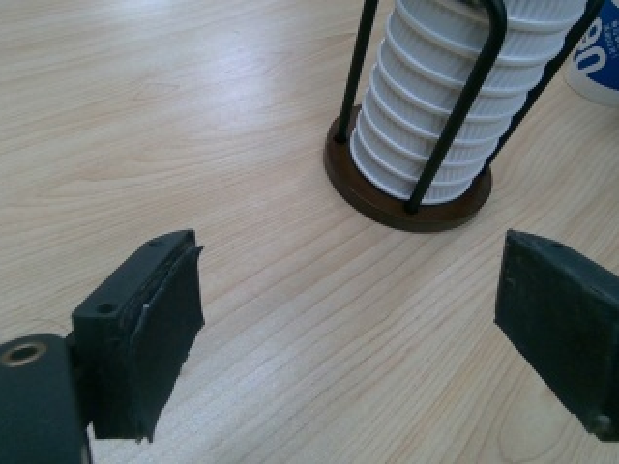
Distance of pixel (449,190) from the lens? 23.8 centimeters
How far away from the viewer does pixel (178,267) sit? 8.4 centimeters
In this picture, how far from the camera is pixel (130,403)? 6.7 centimeters
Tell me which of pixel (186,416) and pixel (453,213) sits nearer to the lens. pixel (186,416)
